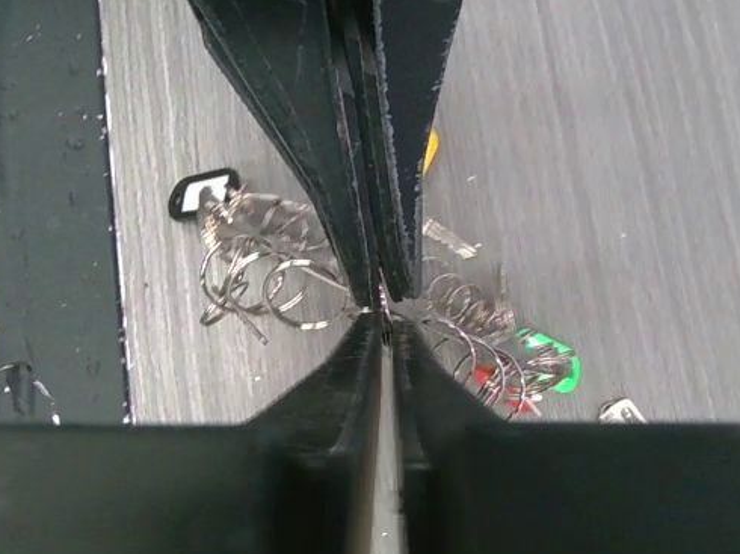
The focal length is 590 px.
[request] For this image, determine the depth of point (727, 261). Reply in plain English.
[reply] 0.302 m, roughly.
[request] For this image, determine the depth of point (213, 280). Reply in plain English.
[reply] 0.281 m, roughly.
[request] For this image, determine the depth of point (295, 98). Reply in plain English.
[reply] 0.094 m, roughly.
